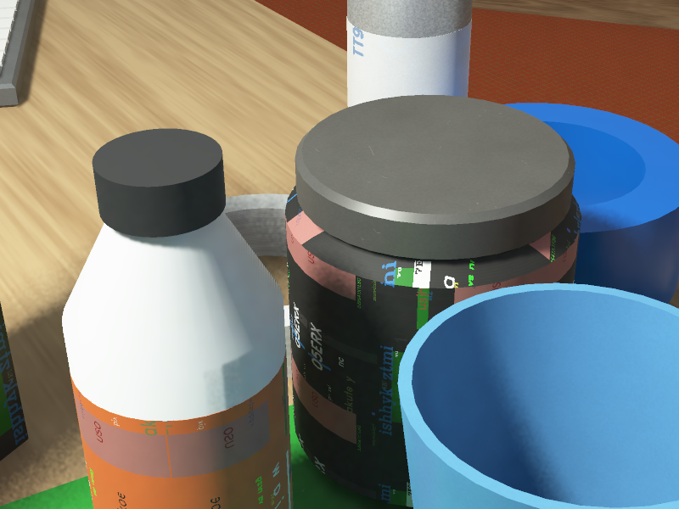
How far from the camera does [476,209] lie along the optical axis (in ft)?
0.982

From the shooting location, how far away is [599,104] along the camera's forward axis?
2.419 metres

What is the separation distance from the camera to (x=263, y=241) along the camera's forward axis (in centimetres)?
48.6

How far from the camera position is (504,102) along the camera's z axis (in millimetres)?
2436

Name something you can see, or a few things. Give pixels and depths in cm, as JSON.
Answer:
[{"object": "bottle", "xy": [176, 338], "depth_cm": 25.7}]

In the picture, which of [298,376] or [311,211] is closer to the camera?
[311,211]

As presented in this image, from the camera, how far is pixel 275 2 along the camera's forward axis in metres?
3.008

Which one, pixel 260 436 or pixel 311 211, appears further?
pixel 311 211

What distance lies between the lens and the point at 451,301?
1.001ft

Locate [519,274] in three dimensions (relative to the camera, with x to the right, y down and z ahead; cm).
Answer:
(5.0, 0.5, 30.7)

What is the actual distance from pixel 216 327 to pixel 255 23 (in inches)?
19.99

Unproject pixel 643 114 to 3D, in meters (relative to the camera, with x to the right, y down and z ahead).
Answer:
(0.648, -0.297, 2.372)

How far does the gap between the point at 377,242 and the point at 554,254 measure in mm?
52

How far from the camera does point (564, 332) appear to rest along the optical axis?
277 mm

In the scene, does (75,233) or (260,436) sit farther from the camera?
(75,233)

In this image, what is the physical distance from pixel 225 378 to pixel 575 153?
0.889ft

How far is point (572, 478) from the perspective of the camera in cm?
29.5

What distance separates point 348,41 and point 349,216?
0.669 feet
